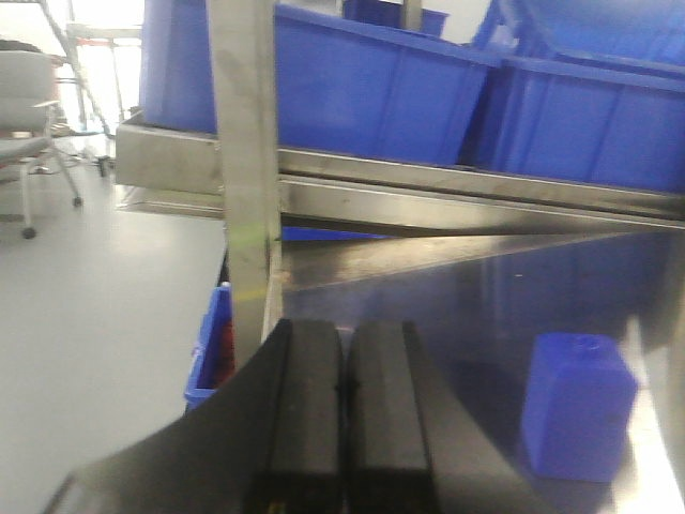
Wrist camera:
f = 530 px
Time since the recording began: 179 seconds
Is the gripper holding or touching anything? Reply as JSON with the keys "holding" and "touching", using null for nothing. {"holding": null, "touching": null}
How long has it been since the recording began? 179 seconds
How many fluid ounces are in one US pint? There are 16 US fluid ounces in one US pint.
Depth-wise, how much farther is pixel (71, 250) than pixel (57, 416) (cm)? It's 95.7cm farther away.
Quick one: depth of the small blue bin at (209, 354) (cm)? The camera is 95.1cm from the small blue bin at (209, 354).
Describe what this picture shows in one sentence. A dark gripper points over a shiny metal shelf with a small blue object on it, with large blue tubs on a rack behind and a grey chair on the floor to the left.
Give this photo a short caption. Blue bins on a metal rack
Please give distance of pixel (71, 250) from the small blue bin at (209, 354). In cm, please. Close to 166.0cm.
